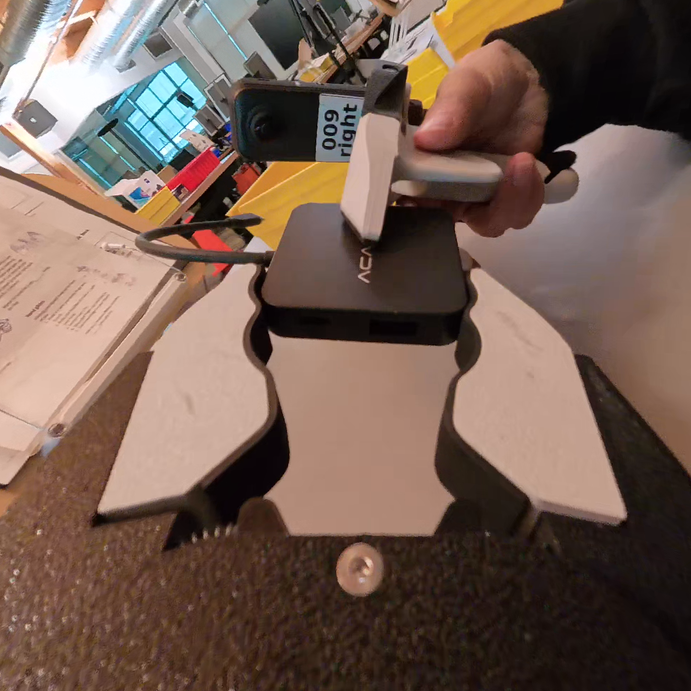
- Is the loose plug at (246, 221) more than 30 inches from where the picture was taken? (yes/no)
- No
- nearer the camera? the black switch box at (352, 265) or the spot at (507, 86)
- The black switch box at (352, 265)
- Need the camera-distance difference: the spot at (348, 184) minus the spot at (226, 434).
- 2.4 inches
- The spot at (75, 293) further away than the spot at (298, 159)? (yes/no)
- Yes
